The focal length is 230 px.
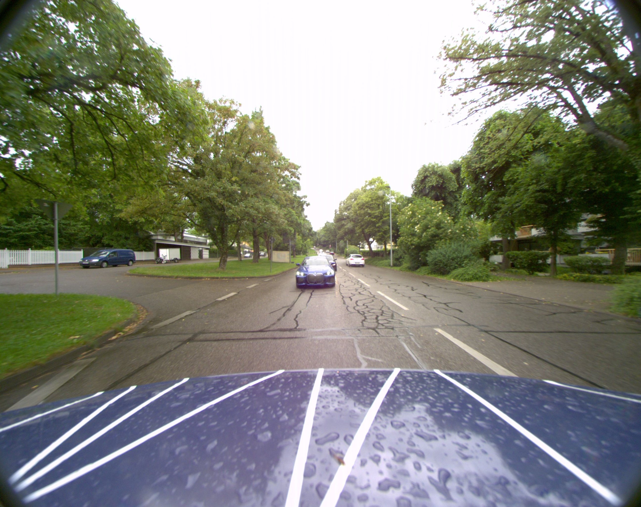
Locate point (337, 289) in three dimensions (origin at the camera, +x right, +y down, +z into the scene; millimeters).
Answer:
(744, 1546, 10538)

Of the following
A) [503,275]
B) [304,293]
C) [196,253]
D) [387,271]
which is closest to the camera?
[304,293]

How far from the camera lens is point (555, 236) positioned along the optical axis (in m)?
12.5

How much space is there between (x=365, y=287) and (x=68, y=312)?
32.9 feet

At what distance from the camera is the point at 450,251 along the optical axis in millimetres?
14047

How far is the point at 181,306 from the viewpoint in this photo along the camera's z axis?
7.68 meters

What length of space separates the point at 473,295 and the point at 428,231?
705 centimetres

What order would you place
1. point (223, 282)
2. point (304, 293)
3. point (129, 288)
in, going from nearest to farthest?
point (304, 293)
point (129, 288)
point (223, 282)

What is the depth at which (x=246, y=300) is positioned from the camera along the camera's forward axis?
8472 mm

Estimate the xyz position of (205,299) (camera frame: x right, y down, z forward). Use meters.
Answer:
(-4.56, 1.69, 8.82)

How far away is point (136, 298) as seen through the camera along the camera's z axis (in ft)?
27.6

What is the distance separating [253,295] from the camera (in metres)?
9.50

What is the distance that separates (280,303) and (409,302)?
4.36 meters

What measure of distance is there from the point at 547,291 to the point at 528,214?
5.70 metres

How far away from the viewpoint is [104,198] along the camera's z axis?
7.35m

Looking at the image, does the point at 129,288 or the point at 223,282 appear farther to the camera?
the point at 223,282

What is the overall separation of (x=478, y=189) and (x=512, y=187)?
3.42m

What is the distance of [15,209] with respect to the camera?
293 inches

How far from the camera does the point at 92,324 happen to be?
5251 millimetres

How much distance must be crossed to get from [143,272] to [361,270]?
16.6 meters

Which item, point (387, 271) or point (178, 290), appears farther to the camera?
point (387, 271)

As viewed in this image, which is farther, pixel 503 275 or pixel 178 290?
pixel 503 275

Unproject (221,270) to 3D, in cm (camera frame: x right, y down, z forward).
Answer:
(-792, 118, 1789)
